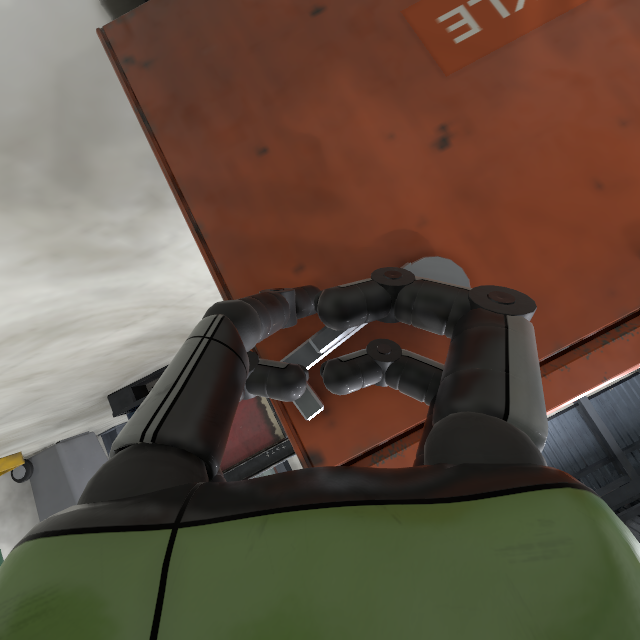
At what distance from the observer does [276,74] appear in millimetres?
205

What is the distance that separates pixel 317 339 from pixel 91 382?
5.773 ft

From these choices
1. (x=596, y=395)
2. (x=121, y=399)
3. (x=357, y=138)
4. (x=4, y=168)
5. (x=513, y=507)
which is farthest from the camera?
(x=596, y=395)

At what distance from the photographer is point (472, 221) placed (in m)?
0.180

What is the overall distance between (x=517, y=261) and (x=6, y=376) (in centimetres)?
144.3

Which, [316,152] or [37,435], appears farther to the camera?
[37,435]

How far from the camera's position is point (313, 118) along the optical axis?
19.8 centimetres

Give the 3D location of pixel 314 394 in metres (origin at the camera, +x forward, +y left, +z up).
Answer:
(0.156, 0.003, -0.046)

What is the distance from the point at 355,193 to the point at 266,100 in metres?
0.109

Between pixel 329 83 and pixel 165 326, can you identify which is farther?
pixel 165 326

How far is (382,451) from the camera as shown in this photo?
0.167 metres

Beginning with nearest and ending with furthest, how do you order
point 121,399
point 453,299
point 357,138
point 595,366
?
point 453,299 < point 595,366 < point 357,138 < point 121,399

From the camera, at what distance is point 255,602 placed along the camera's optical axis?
0.075ft

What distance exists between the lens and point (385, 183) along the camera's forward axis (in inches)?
7.40

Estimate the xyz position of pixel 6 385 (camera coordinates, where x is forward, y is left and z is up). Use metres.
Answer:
(0.940, 1.170, -0.244)

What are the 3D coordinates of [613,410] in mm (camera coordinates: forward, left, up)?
(6962, -8116, -2503)

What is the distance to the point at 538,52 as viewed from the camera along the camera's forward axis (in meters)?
0.191

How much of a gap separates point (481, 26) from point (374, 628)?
1.086 feet

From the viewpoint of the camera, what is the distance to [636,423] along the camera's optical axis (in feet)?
22.679

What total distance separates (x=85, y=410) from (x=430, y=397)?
8.301ft

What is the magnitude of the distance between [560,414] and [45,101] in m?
10.066

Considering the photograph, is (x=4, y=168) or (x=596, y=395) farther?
(x=596, y=395)

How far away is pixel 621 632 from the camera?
2.2 cm
